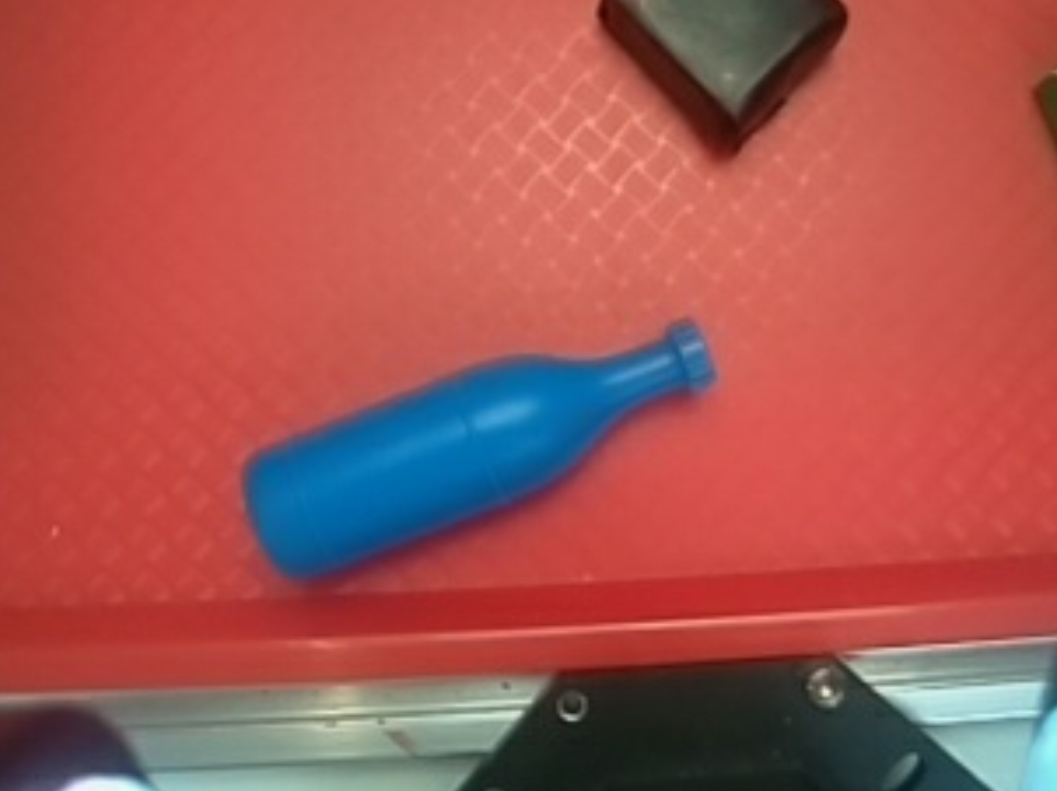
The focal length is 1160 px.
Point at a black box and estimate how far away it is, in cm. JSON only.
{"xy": [722, 15], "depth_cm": 28.8}
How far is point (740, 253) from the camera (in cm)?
30.2
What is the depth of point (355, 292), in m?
0.301
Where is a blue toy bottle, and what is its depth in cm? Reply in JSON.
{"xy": [463, 456], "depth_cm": 27.1}
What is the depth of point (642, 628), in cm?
27.5
